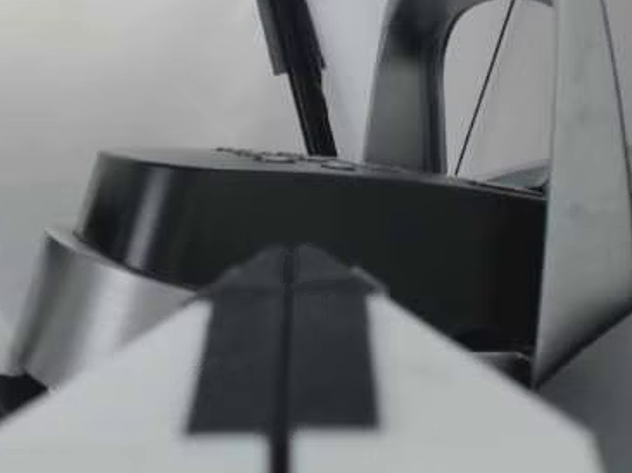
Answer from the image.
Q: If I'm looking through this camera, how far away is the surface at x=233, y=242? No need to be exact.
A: 0.22 meters.
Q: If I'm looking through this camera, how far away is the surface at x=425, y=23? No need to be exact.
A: 0.32 meters.
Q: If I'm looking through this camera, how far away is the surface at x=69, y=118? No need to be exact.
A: 0.94 meters.
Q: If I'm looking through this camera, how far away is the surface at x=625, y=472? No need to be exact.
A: 0.21 meters.
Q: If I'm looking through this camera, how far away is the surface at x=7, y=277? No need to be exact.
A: 0.98 meters.
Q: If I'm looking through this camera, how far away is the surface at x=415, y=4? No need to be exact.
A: 0.32 meters.
